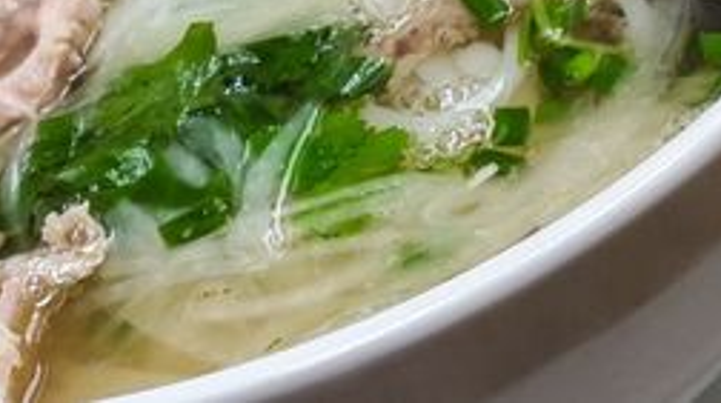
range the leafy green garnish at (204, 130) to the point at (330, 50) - 3cm.
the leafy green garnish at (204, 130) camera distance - 42cm.
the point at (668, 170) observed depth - 37cm.
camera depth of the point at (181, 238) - 41cm.
